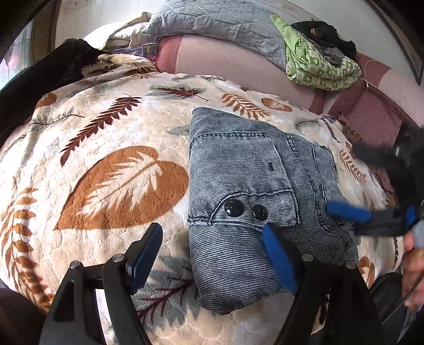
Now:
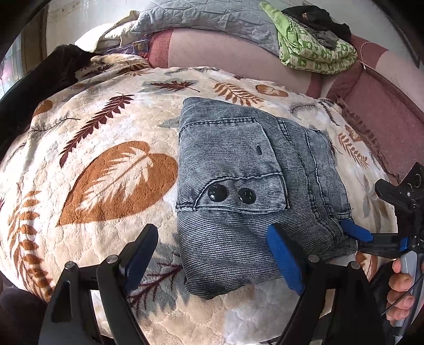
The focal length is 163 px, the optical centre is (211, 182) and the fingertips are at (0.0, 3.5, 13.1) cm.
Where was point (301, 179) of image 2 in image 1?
[309, 194]
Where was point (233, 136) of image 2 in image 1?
[246, 150]
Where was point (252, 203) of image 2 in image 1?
[264, 220]
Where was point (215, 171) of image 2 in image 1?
[231, 185]
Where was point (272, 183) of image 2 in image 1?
[283, 200]
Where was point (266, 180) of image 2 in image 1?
[278, 197]
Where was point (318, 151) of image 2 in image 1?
[322, 166]
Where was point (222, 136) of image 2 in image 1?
[235, 150]
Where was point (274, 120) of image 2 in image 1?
[283, 135]
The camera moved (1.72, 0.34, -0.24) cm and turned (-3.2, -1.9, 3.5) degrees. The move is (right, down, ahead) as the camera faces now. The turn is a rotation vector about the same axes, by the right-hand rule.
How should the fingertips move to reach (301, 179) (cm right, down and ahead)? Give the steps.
Same point in image 1: (309, 194)
Lens distortion: too large to triangulate
Estimated depth ≈ 14.5 cm
Right of the camera ≈ 9.0 cm
Down from the camera ≈ -0.3 cm
From the fingertips = (right, down, depth) - fingertips = (9.0, -0.3, 14.5) - (0.0, 3.5, 13.1) = (9.0, -3.8, 1.4) cm
Between the fingers? no
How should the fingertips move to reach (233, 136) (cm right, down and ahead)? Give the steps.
Same point in image 1: (246, 150)
Lens distortion: small
With the camera's turn undone = (246, 150) rotated by (3.2, 1.9, -3.5) degrees = (250, 138)
Shift in x = 250 - 233 = 17 px
Pixels from centre = 250 - 211 = 39 px
Depth = (focal length × move right - pixels from centre × move ahead) / shift = (163 × 1.72 - 39 × (-0.24)) / 17 = (280.36 - (-9.36)) / 17 = 289.72 / 17 = 17.0 cm
Right of the camera ≈ 2.4 cm
Down from the camera ≈ -5.0 cm
From the fingertips = (right, down, depth) - fingertips = (2.4, -5.0, 17.0) - (0.0, 3.5, 13.1) = (2.4, -8.5, 3.9) cm
Between the fingers? no
